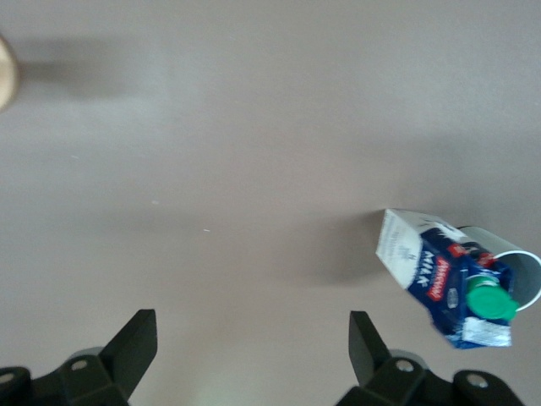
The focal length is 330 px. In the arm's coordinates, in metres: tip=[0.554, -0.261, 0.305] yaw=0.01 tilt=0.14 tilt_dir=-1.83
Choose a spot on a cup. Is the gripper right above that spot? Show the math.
Cup: pixel (525, 262)
Going straight down, the gripper lands at: (274, 201)
Error right in the image ≈ 0.312 m
Error up in the image ≈ -0.065 m
Image right, in the arm's axes = (cos(yaw), sin(yaw)) = (cos(0.01), sin(0.01)) = (1.000, 0.010)
Image up, in the arm's axes = (-sin(yaw), cos(yaw)) = (-0.010, 1.000)
Move = error right * image right + error up * image up = 0.312 * (1.000, 0.010) + (-0.065) * (-0.010, 1.000) = (0.313, -0.062) m
New position = tip + move = (0.554, -0.261) + (0.313, -0.062) = (0.867, -0.323) m
Length of the move = sqrt(0.313^2 + (-0.062)^2) = 0.319 m
Lined up (within 0.02 m)? 0.319 >= 0.02, so no
